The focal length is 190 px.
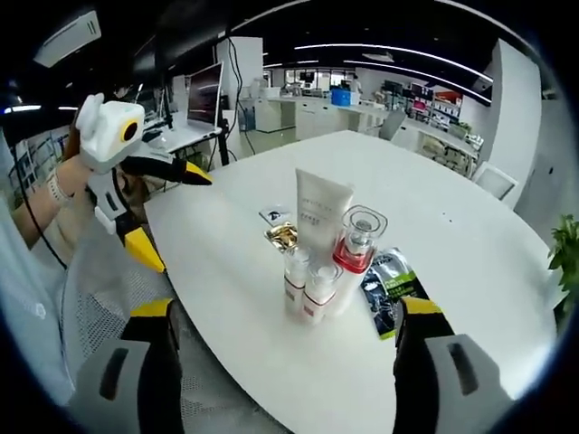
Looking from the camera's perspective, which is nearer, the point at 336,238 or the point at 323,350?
the point at 336,238

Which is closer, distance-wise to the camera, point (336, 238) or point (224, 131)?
point (336, 238)

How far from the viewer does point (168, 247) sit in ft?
1.114

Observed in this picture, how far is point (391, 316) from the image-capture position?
228 mm

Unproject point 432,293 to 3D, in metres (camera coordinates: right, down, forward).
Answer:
(0.258, 0.136, 0.245)

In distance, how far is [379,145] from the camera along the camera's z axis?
34.49 inches

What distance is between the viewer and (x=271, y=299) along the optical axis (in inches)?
10.37

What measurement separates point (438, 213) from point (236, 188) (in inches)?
23.02

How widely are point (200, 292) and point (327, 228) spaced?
0.226 meters

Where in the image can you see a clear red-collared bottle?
[355, 246]

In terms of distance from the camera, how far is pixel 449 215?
0.415 m

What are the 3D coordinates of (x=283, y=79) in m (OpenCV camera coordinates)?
(-0.111, -4.104, 4.594)

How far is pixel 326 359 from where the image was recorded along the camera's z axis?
0.625 feet

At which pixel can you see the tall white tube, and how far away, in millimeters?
[320, 215], 179 millimeters

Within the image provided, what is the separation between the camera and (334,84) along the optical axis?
4430mm

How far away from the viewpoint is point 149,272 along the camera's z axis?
0.890 feet

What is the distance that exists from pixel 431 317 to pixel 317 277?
0.111 metres

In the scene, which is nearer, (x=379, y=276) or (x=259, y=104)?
(x=379, y=276)

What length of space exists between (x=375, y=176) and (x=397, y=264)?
0.361m
